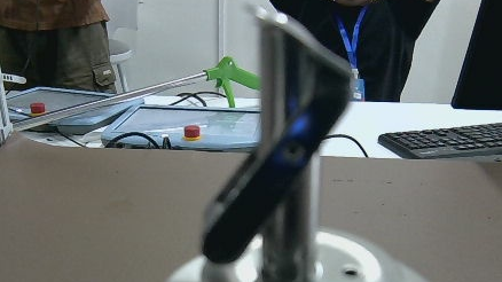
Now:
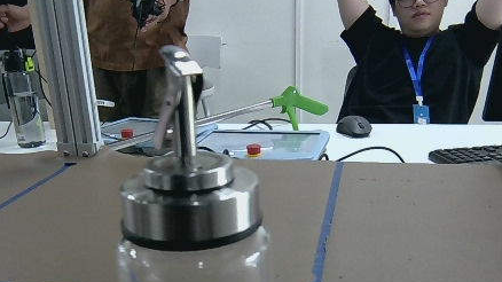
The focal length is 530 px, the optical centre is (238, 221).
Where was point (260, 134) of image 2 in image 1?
[194, 111]
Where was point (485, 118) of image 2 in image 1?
[455, 105]
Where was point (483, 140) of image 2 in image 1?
[431, 122]
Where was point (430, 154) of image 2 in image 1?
[380, 137]
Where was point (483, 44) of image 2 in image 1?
[417, 15]
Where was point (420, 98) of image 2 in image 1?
[355, 71]
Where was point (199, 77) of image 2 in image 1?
moved
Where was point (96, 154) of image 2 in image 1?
[4, 143]
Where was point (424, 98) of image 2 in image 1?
[359, 70]
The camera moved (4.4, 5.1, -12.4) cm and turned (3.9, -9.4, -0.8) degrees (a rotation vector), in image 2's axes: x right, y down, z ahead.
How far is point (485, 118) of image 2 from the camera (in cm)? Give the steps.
In image 1: (455, 105)
Lens distortion: small
Corrected for the turn = (455, 105) rotated by (-3.9, 9.4, 0.8) degrees = (563, 138)
Disparity in x = 563 - 485 = 78 px
Pixels from centre = 563 - 238 = 325 px
Depth = (focal length * move right - pixels from centre * move ahead) / disparity = (530 * 4.4 - 325 * (-12.4)) / 78 = (2332 - (-4030)) / 78 = 6362 / 78 = 81.6 cm
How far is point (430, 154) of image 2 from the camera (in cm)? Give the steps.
In image 1: (380, 137)
Lens distortion: small
Corrected for the turn = (380, 137) rotated by (-3.9, 9.4, 0.8) degrees = (478, 172)
Disparity in x = 478 - 430 = 48 px
Pixels from centre = 478 - 238 = 240 px
Depth = (focal length * move right - pixels from centre * move ahead) / disparity = (530 * 4.4 - 240 * (-12.4)) / 48 = (2332 - (-2976)) / 48 = 5308 / 48 = 110.6 cm
